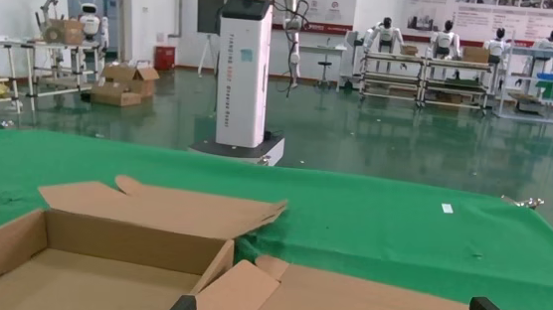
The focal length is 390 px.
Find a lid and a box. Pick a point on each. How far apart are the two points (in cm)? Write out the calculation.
Lid: pixel (198, 214), depth ≈ 58.9 cm
Box: pixel (90, 265), depth ≈ 45.1 cm
Difference across the image ≈ 9.7 cm
Depth difference = 58.9 - 45.1 = 13.8 cm
Straight-line distance = sqrt(difference across the image^2 + depth difference^2) = sqrt(9.7^2 + 13.8^2) = 16.9 cm
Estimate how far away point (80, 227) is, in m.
0.47
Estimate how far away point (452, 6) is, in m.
6.40
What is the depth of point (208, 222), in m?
0.55
